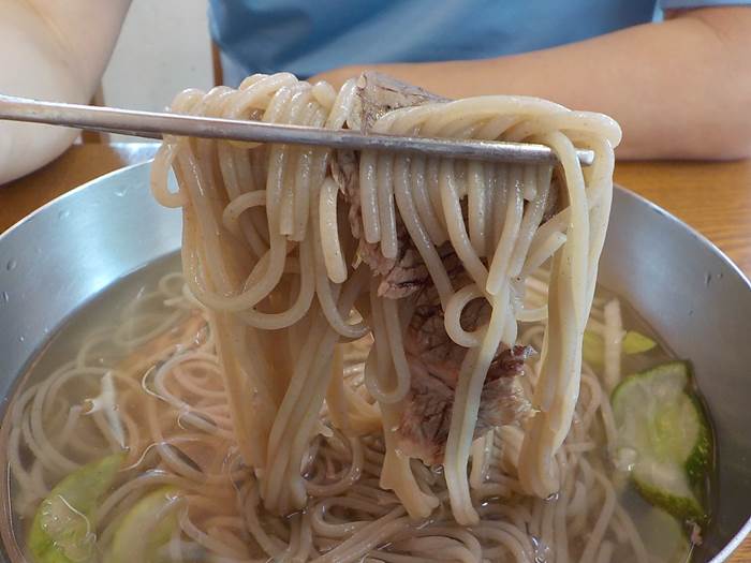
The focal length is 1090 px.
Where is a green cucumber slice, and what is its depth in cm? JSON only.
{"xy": [663, 439], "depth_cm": 30.8}
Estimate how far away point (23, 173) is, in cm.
38.4
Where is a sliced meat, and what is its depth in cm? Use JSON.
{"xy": [428, 311], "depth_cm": 26.3}
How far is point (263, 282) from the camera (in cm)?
25.7
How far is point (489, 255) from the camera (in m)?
0.251
